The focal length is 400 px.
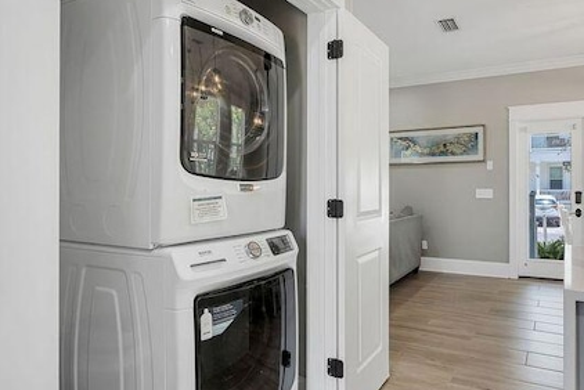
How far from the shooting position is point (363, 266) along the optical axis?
6.68 feet

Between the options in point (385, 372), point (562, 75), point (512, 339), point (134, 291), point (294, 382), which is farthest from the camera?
point (562, 75)

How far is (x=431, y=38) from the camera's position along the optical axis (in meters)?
3.95

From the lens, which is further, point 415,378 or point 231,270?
point 415,378

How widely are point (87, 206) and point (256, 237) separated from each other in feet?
1.90

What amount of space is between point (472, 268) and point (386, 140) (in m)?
3.38

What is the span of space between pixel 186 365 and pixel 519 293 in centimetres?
380

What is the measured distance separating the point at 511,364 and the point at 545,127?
3255 millimetres

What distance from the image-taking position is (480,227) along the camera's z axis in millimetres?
4847

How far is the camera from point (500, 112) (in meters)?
4.71

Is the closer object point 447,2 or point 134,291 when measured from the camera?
point 134,291

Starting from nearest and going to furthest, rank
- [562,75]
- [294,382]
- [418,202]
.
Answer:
[294,382] < [562,75] < [418,202]

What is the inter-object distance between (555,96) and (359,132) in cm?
377

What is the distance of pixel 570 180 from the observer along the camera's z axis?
14.2 feet

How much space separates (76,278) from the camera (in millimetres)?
1525

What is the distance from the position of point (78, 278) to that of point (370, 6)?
3000 millimetres

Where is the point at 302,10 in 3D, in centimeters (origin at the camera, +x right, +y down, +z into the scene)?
(6, -87, 189)

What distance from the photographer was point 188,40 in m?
1.36

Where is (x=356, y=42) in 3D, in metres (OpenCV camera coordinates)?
(0.33, -0.76, 1.97)

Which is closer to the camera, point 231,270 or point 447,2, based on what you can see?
point 231,270

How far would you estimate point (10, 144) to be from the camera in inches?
30.4

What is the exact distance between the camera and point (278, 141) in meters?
1.78

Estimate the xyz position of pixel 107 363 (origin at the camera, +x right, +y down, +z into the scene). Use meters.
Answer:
(-0.59, 0.55, 1.45)
